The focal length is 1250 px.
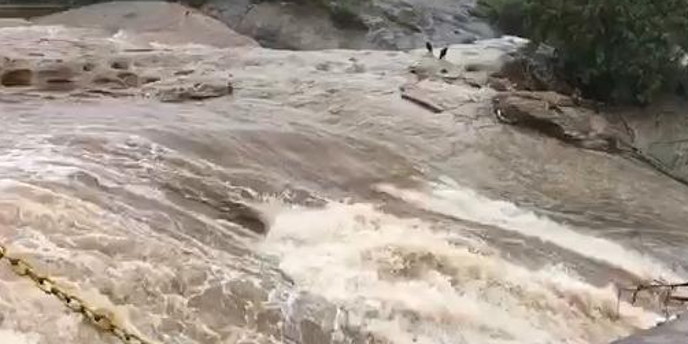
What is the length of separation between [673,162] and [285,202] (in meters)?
5.50

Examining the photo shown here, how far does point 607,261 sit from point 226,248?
127 inches

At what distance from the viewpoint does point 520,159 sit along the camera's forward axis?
11681 millimetres

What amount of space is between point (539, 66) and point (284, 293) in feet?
27.0

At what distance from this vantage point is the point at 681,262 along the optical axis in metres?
9.75

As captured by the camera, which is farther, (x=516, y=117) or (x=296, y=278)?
(x=516, y=117)

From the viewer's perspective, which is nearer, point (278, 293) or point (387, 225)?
point (278, 293)

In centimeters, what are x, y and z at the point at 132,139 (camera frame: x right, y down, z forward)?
(-154, -24, 910)

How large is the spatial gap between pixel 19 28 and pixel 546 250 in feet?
33.1

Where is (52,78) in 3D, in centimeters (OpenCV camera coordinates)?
(-298, -95, 1273)

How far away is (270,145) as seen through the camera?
33.1ft

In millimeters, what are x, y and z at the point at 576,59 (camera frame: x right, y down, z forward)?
(2581, -1249, 13896)

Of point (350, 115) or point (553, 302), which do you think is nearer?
point (553, 302)

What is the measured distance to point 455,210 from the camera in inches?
387

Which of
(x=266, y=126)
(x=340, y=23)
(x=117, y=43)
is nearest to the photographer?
(x=266, y=126)

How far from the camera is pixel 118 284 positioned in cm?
643

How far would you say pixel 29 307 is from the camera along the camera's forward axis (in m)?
5.81

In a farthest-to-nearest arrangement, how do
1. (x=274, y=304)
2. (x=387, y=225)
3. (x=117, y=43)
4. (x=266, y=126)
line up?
(x=117, y=43)
(x=266, y=126)
(x=387, y=225)
(x=274, y=304)

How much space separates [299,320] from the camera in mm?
6698

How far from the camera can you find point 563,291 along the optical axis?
26.5ft

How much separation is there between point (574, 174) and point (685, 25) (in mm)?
3072

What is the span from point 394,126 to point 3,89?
3.84m

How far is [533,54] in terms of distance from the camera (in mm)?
15028
